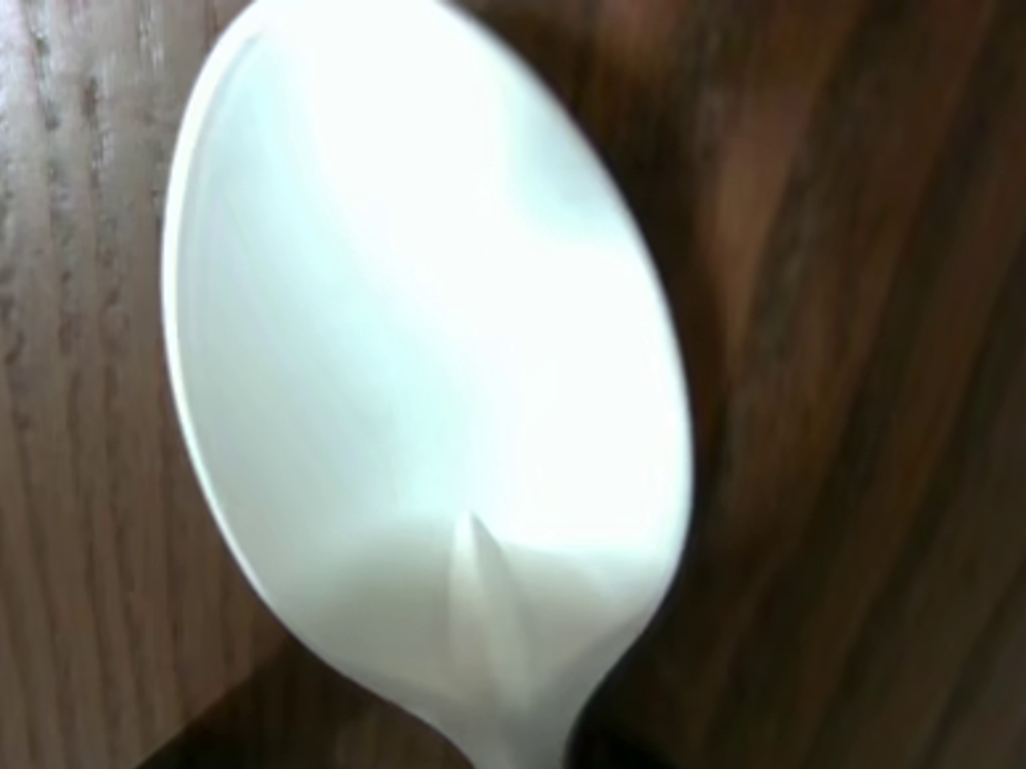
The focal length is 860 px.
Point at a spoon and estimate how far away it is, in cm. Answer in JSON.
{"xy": [421, 344], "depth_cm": 7.2}
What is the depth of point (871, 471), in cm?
8.0
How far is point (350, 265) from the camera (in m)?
0.069
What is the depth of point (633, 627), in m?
0.081
